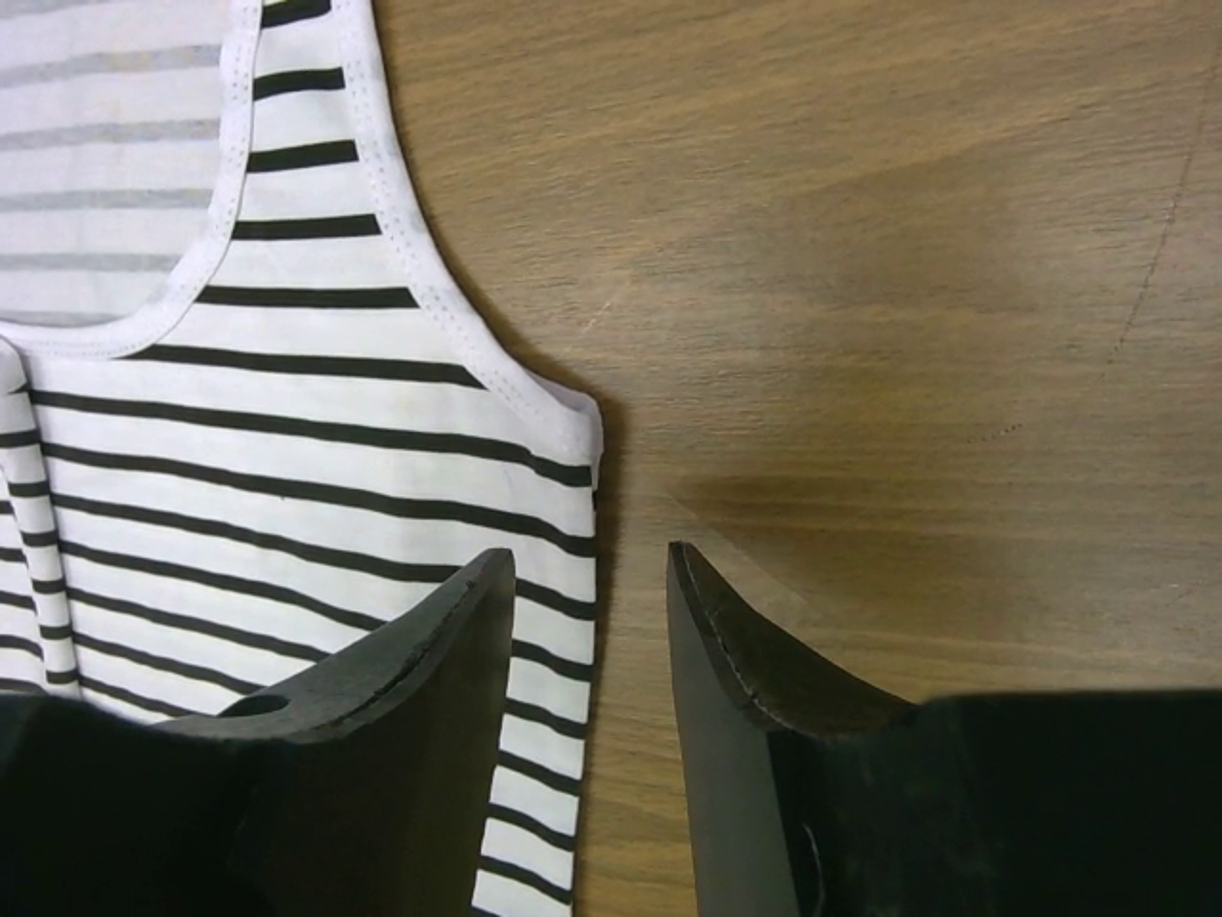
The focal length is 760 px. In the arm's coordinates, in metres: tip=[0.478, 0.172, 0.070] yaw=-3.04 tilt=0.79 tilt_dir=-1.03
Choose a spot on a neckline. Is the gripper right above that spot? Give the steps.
Neckline: at (125, 335)
Going straight down, the gripper lands at: (655, 518)
Error right in the picture ≈ -0.172 m
Error up in the picture ≈ 0.046 m
Picture right, in the arm's axes = (cos(yaw), sin(yaw)) = (cos(-3.04), sin(-3.04)) = (-0.995, -0.101)
Picture up, in the arm's axes = (-sin(yaw), cos(yaw)) = (0.101, -0.995)
Move = error right * picture right + error up * picture up = -0.172 * (-0.995, -0.101) + 0.046 * (0.101, -0.995) = (0.176, -0.028) m
Target = tip + move = (0.478, 0.172) + (0.176, -0.028) = (0.654, 0.144) m
Length of the move = sqrt(0.176^2 + (-0.028)^2) = 0.178 m
Lined up (within 0.02 m)? 0.178 >= 0.02, so no
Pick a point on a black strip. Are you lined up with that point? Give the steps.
Black strip: at (363, 224)
Going straight down, the gripper lands at: (655, 518)
Error right in the picture ≈ -0.075 m
Error up in the picture ≈ 0.072 m
Picture right, in the arm's axes = (cos(yaw), sin(yaw)) = (cos(-3.04), sin(-3.04)) = (-0.995, -0.101)
Picture up, in the arm's axes = (-sin(yaw), cos(yaw)) = (0.101, -0.995)
Move = error right * picture right + error up * picture up = -0.075 * (-0.995, -0.101) + 0.072 * (0.101, -0.995) = (0.082, -0.064) m
Target = tip + move = (0.478, 0.172) + (0.082, -0.064) = (0.560, 0.108) m
Length of the move = sqrt(0.082^2 + (-0.064)^2) = 0.104 m
Lined up (within 0.02 m)? 0.104 >= 0.02, so no
